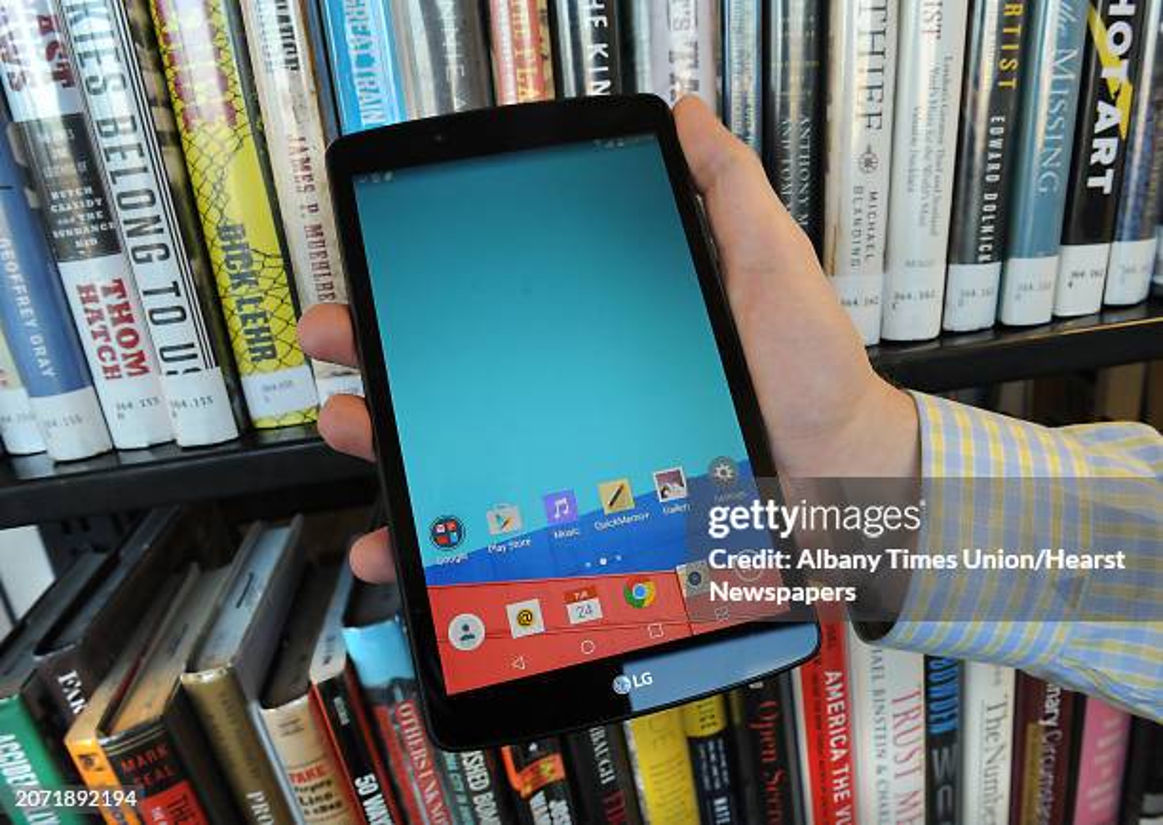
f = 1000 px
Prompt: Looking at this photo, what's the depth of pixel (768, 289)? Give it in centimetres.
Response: roughly 35.0 cm

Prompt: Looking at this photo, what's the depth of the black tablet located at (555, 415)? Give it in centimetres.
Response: roughly 34.2 cm

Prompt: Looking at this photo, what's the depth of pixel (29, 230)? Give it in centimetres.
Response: roughly 32.1 cm

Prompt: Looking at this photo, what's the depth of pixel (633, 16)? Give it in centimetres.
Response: roughly 32.6 cm

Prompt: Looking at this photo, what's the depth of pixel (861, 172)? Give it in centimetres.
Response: roughly 34.4 cm

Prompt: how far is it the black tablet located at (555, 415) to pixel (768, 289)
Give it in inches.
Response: roughly 3.4 in

